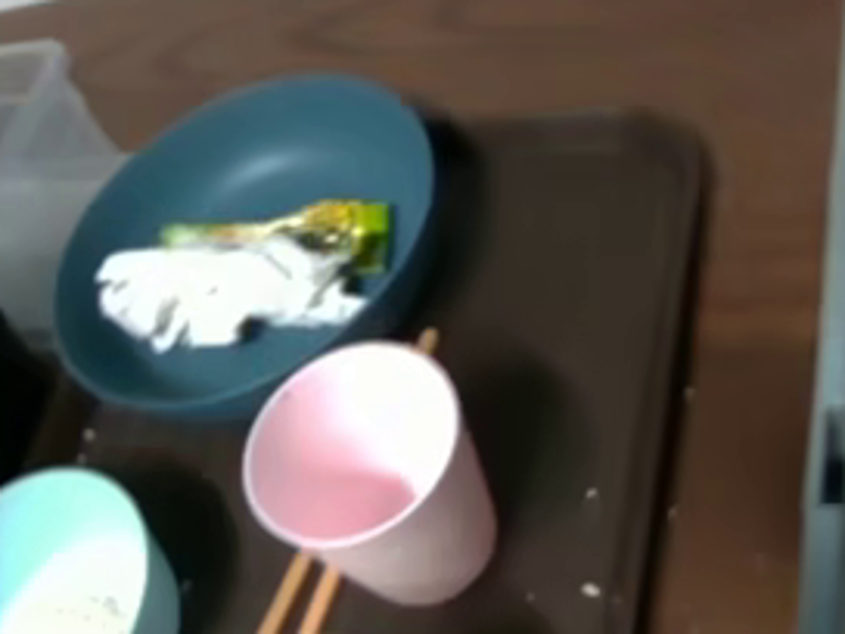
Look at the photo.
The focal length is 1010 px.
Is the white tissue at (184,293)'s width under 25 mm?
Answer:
No.
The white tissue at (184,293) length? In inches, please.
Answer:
4.8 in.
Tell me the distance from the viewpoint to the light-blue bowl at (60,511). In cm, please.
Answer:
43.7 cm.
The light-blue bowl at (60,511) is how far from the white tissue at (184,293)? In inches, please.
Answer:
4.6 in.
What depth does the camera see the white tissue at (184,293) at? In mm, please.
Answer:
484 mm.
